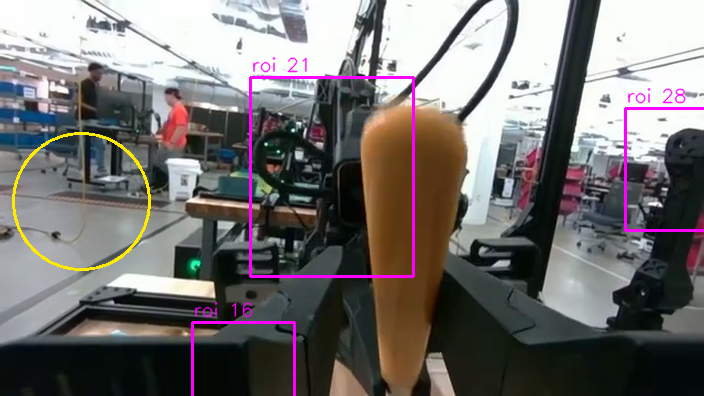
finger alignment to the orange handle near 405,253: 0.1 cm right, then 1.8 cm up.
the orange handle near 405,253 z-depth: 7.8 cm.
